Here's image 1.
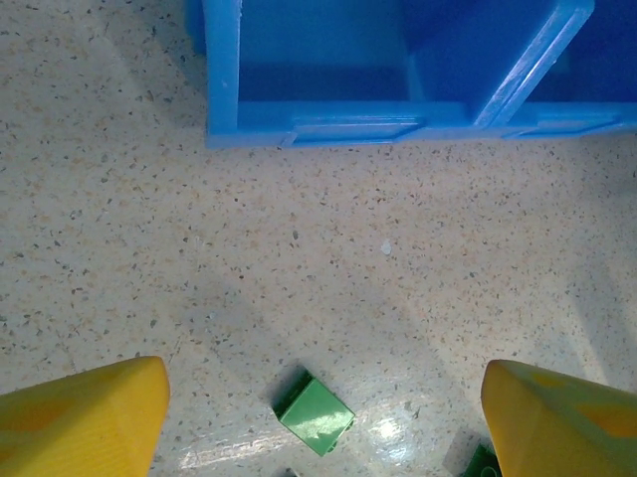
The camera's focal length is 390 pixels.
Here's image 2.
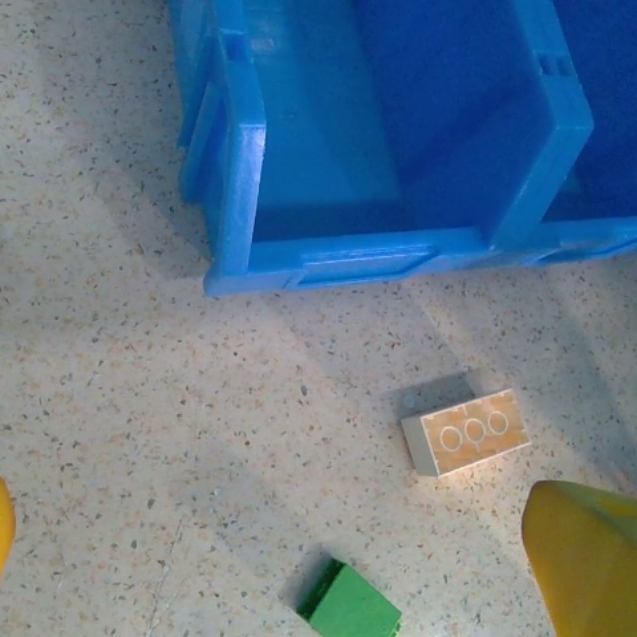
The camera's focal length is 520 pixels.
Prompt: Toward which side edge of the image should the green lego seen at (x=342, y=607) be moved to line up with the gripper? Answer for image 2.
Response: Left.

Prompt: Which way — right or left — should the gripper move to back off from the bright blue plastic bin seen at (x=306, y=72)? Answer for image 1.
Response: Right.

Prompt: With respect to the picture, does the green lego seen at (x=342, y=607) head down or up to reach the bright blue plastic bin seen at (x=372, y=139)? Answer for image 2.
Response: Up.

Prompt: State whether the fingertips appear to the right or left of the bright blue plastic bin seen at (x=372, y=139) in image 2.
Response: Left.

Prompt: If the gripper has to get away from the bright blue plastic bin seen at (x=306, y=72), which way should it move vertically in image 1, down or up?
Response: Down.

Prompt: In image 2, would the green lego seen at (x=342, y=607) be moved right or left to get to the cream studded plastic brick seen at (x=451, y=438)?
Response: Right.

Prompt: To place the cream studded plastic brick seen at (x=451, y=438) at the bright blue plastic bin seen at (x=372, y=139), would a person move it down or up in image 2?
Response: Up.

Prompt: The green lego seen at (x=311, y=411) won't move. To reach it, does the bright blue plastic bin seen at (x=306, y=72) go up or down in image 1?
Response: Down.

